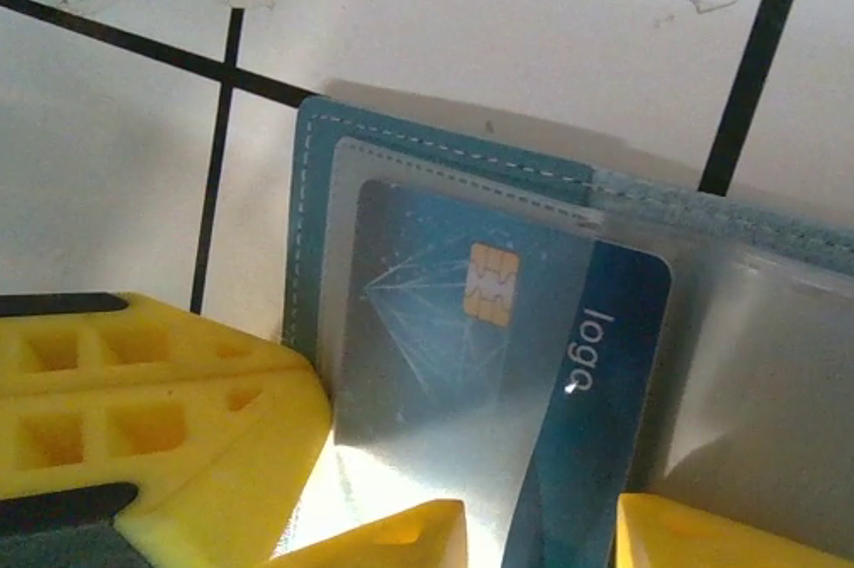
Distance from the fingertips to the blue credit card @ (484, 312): 32 mm.
